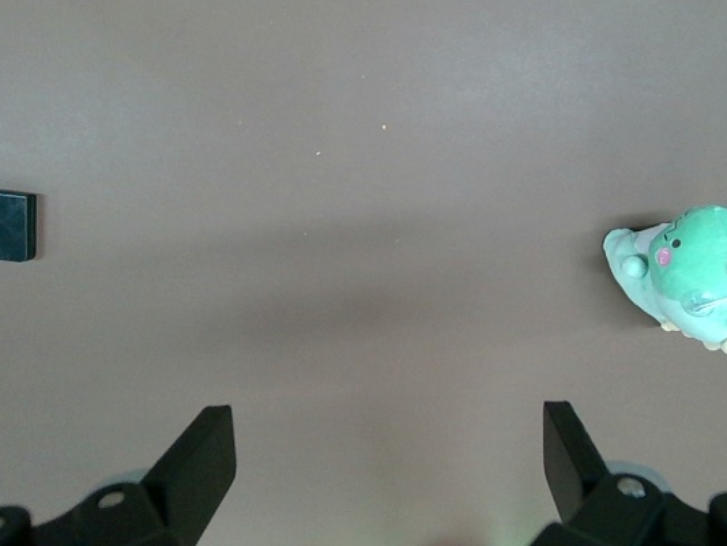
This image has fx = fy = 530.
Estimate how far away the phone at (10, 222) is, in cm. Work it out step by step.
True span ≈ 8.4 cm
Opposite edges: (9, 260), (11, 192)
Span in pixels = √((11 - 9)² + (260 - 192)²) = 68 px
Depth = focal length × true span / span in pixels = 530 × 8.4 / 68 = 65.5 cm
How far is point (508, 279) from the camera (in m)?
0.633
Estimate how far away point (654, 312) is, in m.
0.560
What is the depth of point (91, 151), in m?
0.629
